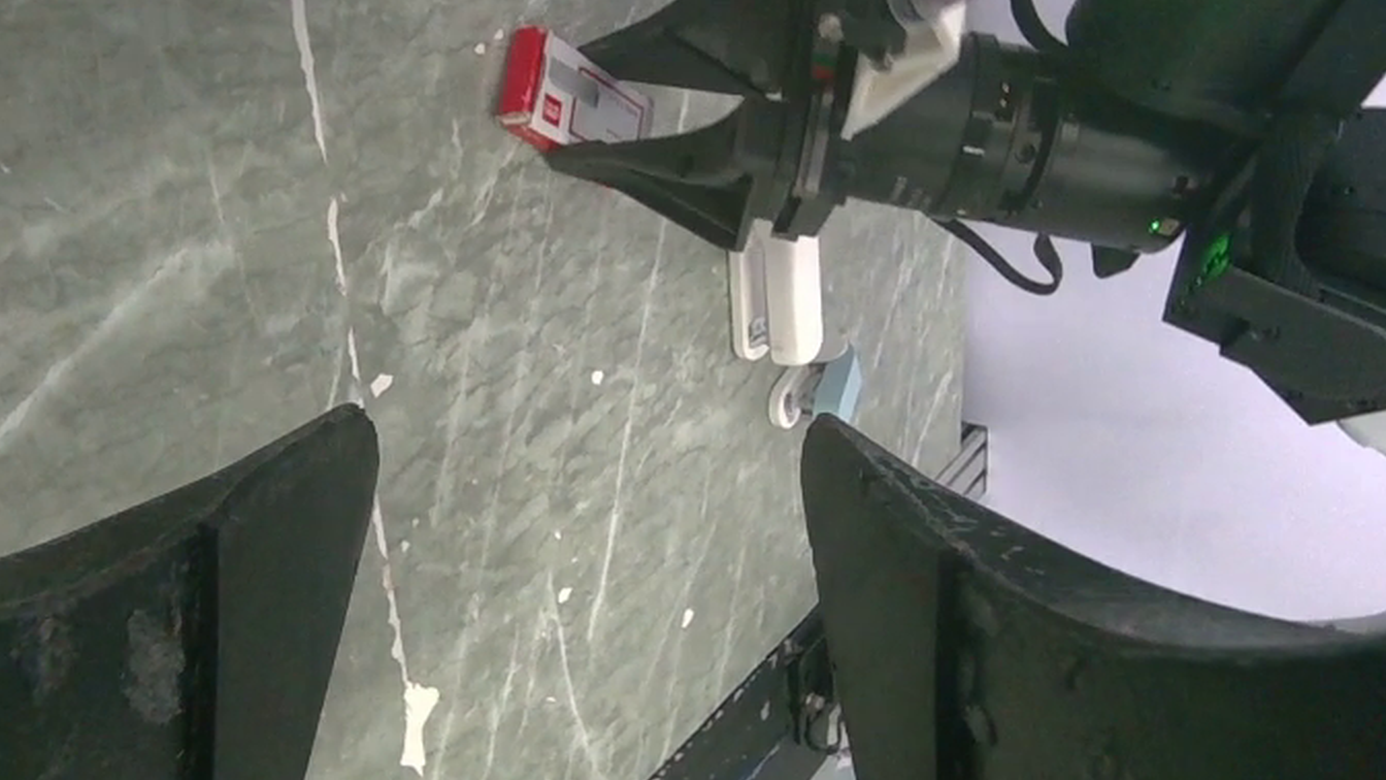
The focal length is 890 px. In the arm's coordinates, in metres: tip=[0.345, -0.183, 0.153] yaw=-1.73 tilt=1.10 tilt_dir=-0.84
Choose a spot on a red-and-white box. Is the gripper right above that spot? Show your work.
Red-and-white box: at (570, 104)
Going straight down, the gripper lands at: (173, 333)
Gap right in the picture: about 0.144 m
Gap up in the picture: about 0.074 m
Picture right, in the arm's axes = (cos(yaw), sin(yaw)) = (cos(-1.73), sin(-1.73)) = (-0.159, -0.987)
Picture up, in the arm's axes = (-sin(yaw), cos(yaw)) = (0.987, -0.159)
Move = gap right * picture right + gap up * picture up = 0.144 * (-0.159, -0.987) + 0.074 * (0.987, -0.159) = (0.050, -0.154) m
Goal = tip + move = (0.345, -0.183) + (0.050, -0.154) = (0.395, -0.337) m
Distance to move = sqrt(0.050^2 + (-0.154)^2) = 0.162 m
Lined up (within 0.02 m)? 0.162 >= 0.02, so no
